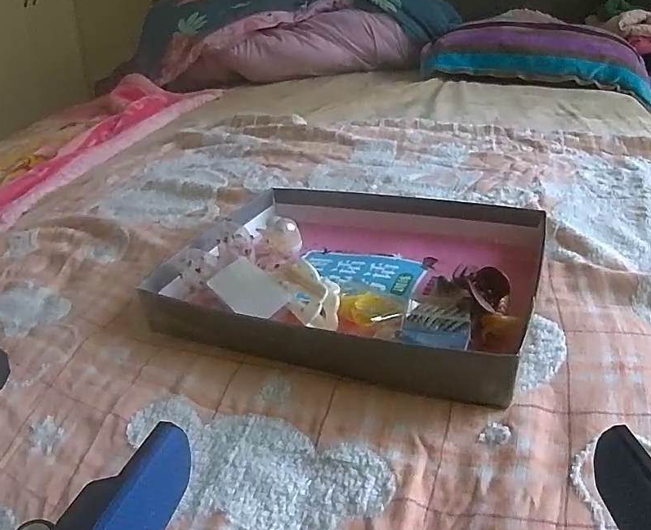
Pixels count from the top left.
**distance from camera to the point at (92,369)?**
roughly 37.1 cm

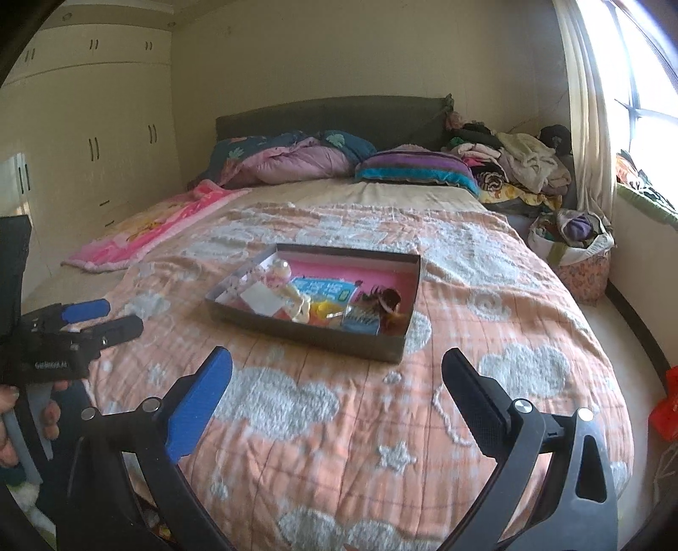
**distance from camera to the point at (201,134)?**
roughly 223.1 cm

